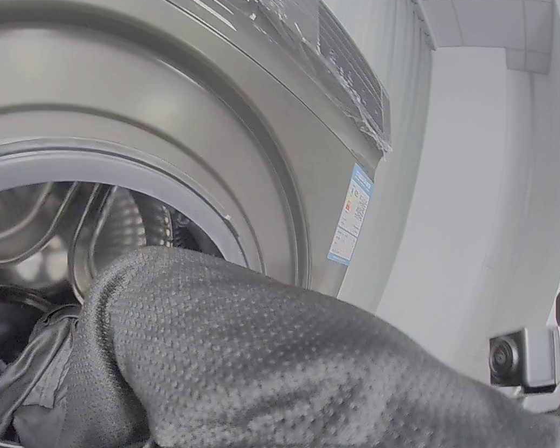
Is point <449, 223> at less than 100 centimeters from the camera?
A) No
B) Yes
A)
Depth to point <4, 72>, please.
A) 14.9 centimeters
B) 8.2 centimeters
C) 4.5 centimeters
B)
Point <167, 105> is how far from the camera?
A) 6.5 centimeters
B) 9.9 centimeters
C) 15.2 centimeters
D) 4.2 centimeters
C)
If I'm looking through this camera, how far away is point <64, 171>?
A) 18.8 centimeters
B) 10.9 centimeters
B)
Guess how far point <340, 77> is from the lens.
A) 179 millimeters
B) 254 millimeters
B)
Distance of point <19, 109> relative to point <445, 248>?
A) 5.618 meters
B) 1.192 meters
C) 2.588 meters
C)
